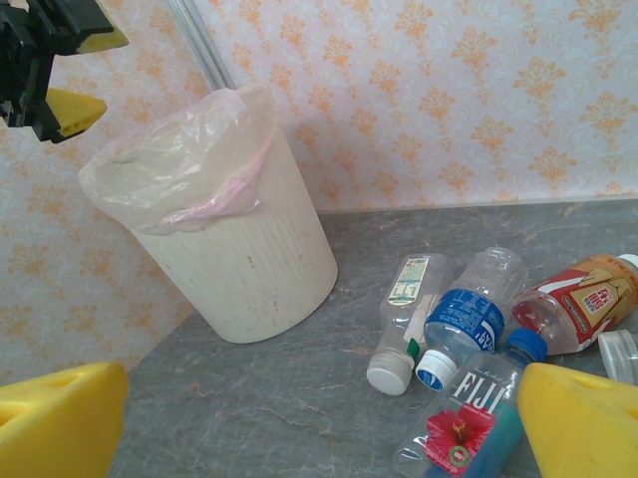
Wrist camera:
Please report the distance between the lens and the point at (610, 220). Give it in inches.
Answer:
Close to 18.1 in.
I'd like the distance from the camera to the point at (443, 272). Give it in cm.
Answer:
Roughly 43.0 cm from the viewpoint.
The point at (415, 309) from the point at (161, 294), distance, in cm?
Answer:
Approximately 53.2 cm.
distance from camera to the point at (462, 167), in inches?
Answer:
25.0 in from the camera.
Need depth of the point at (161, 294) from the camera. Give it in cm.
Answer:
That's 74.0 cm.
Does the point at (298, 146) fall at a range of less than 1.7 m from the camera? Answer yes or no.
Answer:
Yes
